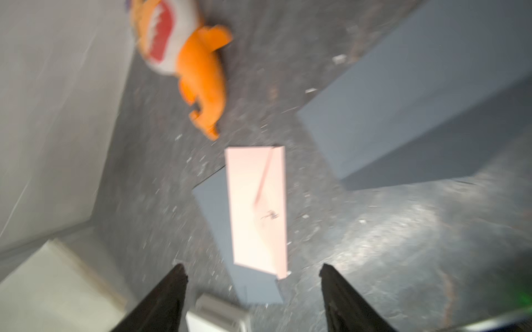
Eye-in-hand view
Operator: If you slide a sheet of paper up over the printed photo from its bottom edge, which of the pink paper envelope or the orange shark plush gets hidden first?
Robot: The pink paper envelope
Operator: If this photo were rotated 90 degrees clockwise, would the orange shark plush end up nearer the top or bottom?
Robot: Top
